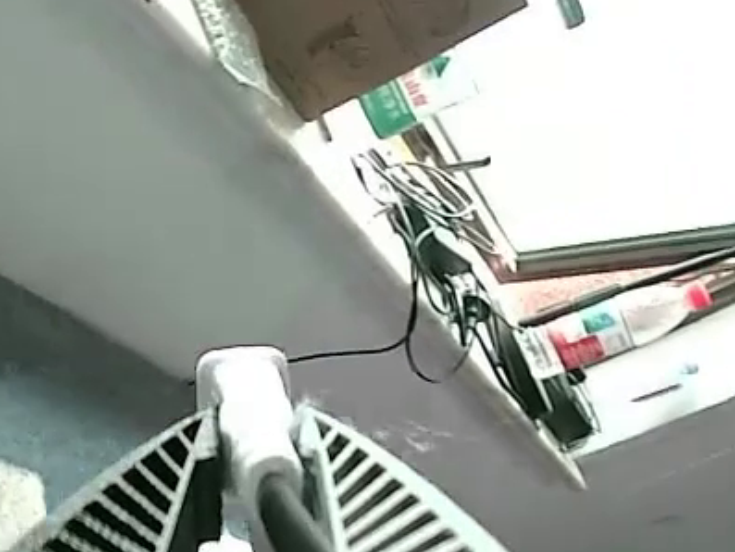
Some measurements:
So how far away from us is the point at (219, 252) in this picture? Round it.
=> 66 cm
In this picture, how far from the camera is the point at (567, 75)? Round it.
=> 113 cm
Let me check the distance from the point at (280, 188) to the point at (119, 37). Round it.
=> 17 cm
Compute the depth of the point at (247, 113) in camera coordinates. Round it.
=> 55 cm
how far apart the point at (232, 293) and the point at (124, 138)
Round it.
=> 20 cm
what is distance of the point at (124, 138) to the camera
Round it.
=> 55 cm
